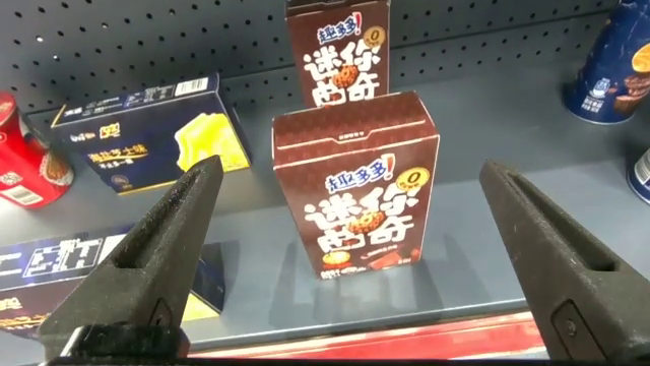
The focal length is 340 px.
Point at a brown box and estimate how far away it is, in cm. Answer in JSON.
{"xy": [355, 148], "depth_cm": 17.3}
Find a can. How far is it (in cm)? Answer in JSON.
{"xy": [37, 174], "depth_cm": 36.0}
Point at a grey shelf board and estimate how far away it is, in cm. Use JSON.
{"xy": [504, 121], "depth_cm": 38.4}
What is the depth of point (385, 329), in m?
0.26
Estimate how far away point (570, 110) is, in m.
0.38
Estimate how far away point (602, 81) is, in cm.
33.3
